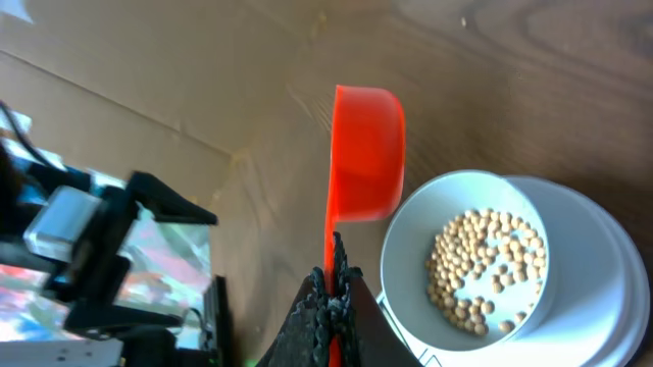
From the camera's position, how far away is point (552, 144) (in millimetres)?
277

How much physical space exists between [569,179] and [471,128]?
0.114m

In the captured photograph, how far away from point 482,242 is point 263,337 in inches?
15.32

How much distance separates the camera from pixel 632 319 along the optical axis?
0.182m

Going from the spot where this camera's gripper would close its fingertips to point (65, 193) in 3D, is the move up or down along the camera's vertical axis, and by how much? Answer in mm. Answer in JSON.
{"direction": "up", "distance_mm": 27}

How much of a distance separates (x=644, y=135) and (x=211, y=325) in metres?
0.644

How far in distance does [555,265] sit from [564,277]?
0.057 feet

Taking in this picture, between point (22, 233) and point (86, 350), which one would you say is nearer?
point (22, 233)

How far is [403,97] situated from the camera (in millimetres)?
465

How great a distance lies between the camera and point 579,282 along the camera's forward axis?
0.194 m

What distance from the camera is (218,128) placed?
91.5 centimetres

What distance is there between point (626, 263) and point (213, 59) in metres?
0.856

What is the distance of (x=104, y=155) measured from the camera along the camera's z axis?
0.861m

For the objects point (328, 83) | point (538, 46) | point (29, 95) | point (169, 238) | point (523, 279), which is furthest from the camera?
point (169, 238)

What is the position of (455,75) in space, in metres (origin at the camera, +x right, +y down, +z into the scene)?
(0.160, -0.128, 0.399)

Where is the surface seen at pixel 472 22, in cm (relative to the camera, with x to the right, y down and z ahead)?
(18.8, -19.9, 41.2)

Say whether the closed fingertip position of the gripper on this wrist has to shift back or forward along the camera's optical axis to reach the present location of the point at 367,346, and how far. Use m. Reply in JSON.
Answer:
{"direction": "back", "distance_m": 0.036}

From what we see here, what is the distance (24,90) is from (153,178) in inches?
27.51

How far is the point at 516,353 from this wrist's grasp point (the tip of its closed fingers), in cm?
18.2

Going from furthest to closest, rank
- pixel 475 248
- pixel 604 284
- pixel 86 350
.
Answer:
pixel 86 350
pixel 475 248
pixel 604 284

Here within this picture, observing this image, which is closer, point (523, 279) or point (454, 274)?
point (523, 279)

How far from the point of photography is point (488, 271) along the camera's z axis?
23.3cm

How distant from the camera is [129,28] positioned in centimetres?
73.8

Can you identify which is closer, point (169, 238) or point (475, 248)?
point (475, 248)

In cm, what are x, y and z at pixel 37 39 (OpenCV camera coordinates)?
(-61.3, -30.5, 70.4)

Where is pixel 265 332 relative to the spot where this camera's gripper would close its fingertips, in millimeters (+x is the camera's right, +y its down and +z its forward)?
(-88, 198, 411)

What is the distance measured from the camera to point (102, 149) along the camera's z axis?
85.3 cm
